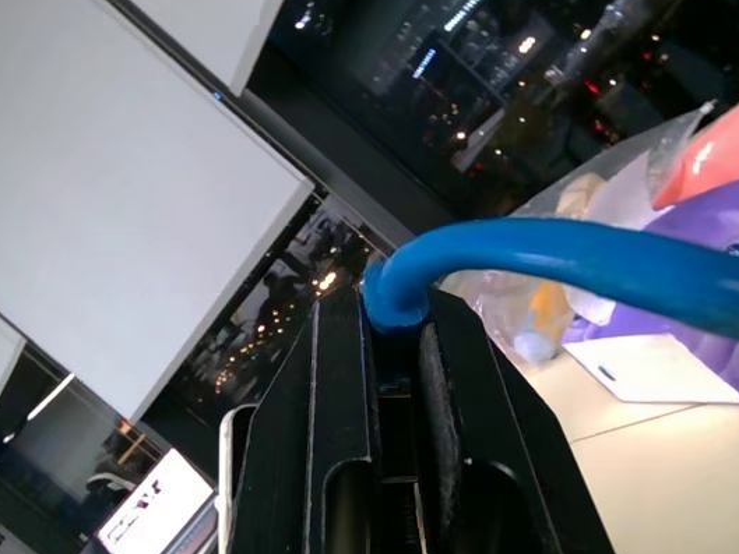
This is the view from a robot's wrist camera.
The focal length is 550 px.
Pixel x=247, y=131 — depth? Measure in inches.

Somewhere near 37.1 inches.

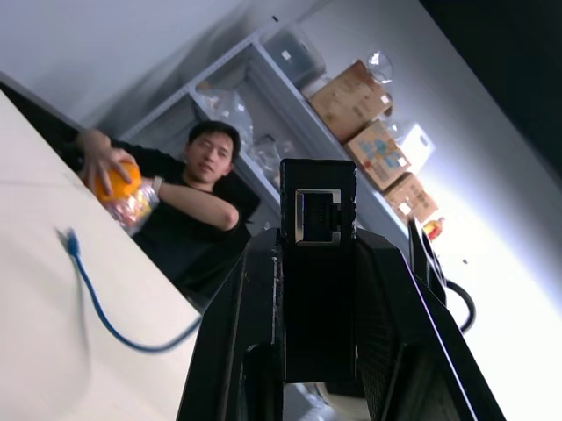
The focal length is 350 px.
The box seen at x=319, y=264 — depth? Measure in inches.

Somewhere near 3.6 inches.

